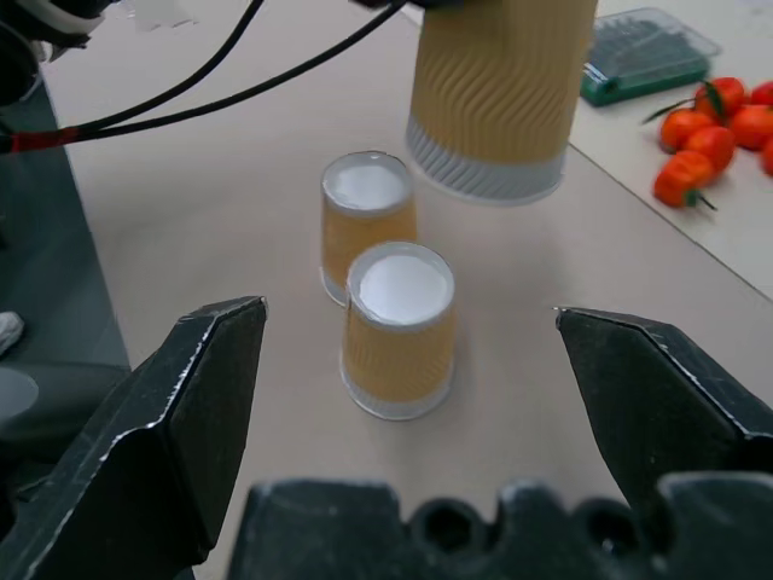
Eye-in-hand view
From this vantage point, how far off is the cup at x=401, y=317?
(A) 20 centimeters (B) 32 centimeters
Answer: (A) 20 centimeters
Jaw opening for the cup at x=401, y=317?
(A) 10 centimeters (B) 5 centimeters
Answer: (B) 5 centimeters
